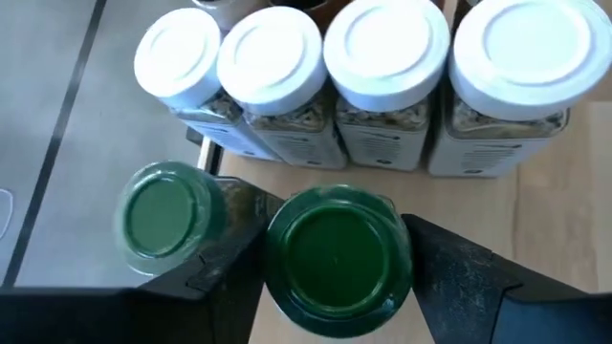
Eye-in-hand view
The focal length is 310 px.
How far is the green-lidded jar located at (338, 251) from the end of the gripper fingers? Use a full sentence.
Measured at the fingertips, my distance to the green-lidded jar located at (338, 251) is 2.6 centimetres.

